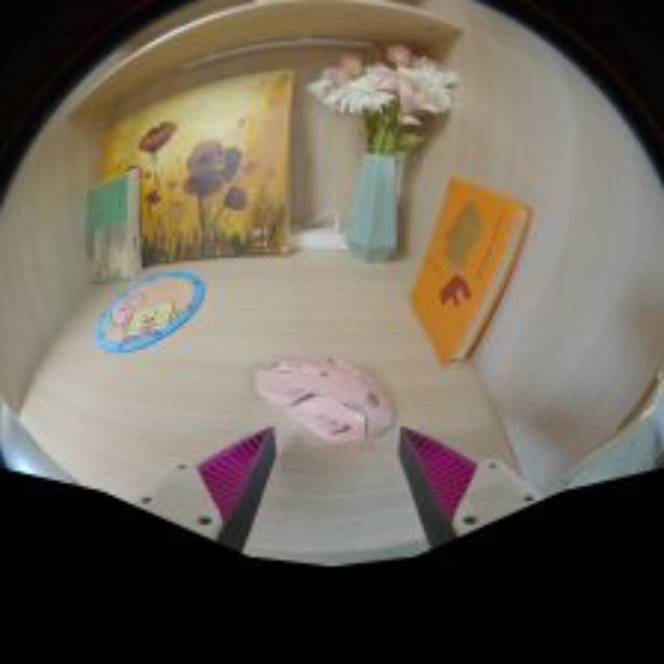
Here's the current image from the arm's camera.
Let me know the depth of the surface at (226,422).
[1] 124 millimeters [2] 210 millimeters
2

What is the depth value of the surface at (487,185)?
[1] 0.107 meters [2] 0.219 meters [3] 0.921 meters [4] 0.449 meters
2

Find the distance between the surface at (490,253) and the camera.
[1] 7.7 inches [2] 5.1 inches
1

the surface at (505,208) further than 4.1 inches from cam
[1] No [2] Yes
2

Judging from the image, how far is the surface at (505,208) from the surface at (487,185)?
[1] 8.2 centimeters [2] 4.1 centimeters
1

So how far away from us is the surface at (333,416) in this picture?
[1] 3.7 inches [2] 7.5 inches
2

